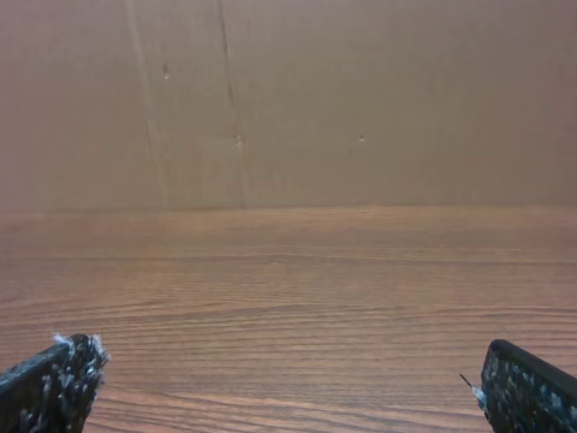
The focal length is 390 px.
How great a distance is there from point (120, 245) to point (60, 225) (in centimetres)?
16.6

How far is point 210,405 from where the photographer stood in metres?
0.311

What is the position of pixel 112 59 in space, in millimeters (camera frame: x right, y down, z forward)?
(-269, -239, 596)

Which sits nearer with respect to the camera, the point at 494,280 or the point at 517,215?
the point at 494,280

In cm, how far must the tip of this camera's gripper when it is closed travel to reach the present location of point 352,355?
27.3

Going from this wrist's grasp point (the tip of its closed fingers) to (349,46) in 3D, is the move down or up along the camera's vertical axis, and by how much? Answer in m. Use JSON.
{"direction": "up", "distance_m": 0.271}

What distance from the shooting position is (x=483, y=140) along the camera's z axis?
56.1 cm

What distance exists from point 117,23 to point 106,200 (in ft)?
0.969

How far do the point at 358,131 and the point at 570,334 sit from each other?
1.202 feet

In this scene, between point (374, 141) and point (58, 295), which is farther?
point (374, 141)

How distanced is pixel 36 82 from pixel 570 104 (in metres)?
0.804

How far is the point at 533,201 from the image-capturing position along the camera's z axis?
586 mm

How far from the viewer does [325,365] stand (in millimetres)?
339

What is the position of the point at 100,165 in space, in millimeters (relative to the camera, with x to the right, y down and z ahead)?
(-324, -88, 675)

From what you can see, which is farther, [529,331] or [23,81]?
[23,81]

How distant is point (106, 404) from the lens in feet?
1.048

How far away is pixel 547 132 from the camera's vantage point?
1.782ft

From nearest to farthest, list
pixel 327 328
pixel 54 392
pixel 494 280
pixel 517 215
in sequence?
pixel 54 392 → pixel 327 328 → pixel 494 280 → pixel 517 215

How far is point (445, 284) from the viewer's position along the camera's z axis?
428 millimetres

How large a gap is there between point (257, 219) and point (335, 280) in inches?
8.21

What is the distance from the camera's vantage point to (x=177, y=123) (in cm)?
62.3

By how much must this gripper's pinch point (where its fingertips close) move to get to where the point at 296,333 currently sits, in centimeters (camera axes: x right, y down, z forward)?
(0.6, 7.9, 28.2)

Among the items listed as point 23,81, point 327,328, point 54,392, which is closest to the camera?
point 54,392

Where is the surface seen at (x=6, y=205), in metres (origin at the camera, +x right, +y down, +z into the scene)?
(-0.533, -0.022, 0.741)

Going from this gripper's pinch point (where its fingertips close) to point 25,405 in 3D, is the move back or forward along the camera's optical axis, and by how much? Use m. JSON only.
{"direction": "back", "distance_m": 0.024}

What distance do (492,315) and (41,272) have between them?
549 mm

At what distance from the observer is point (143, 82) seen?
0.603 m
